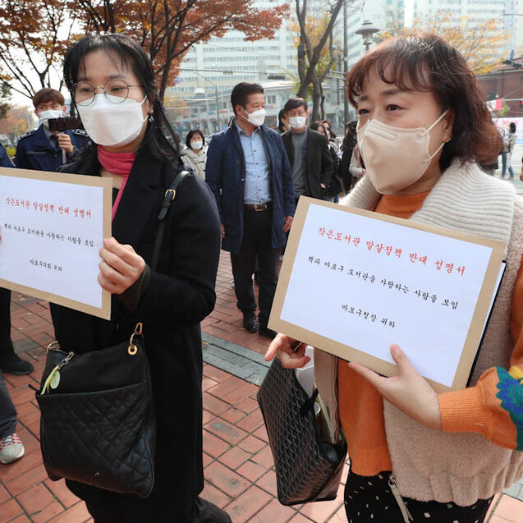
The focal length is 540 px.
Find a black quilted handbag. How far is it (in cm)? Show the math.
Location: (102, 408)
Edge pixels: (84, 482), (183, 172)
Span in the image = sqrt((183 - 84)**2 + (482 - 172)**2) = 325 px
Physical span ~ 61.5 cm
Distance from the camera = focal length * physical span / span in the image = 540 * 61.5 / 325 = 102.2 cm
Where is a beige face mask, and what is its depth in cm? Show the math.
Location: (395, 153)
Edge pixels: (362, 159), (443, 145)
Span in the image = sqrt((443 - 362)**2 + (159 - 145)**2) = 82 px
Physical span ~ 13.3 cm
Distance from the camera = focal length * physical span / span in the image = 540 * 13.3 / 82 = 87.6 cm
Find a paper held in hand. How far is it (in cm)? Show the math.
Location: (386, 291)
Edge pixels: (284, 264), (486, 315)
Span in the image = sqrt((486 - 284)**2 + (315 - 264)**2) = 208 px
Physical span ~ 29.7 cm
Distance from the camera = focal length * physical span / span in the image = 540 * 29.7 / 208 = 77.1 cm
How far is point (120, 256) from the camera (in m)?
0.929
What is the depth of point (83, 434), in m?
1.024
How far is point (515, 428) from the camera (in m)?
0.694
